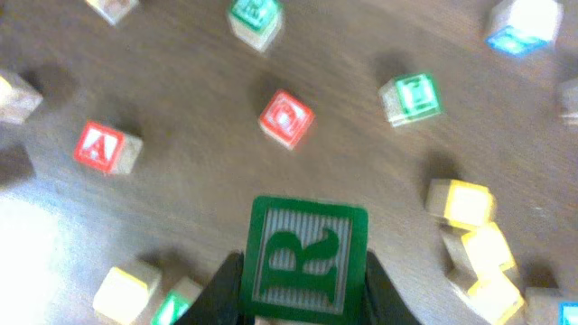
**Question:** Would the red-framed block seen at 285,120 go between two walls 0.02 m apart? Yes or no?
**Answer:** no

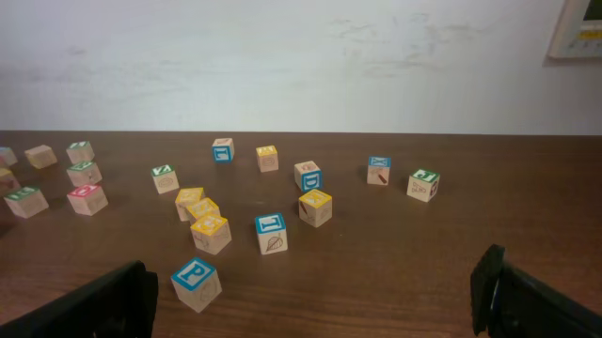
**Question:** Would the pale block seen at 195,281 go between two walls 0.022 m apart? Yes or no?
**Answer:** no

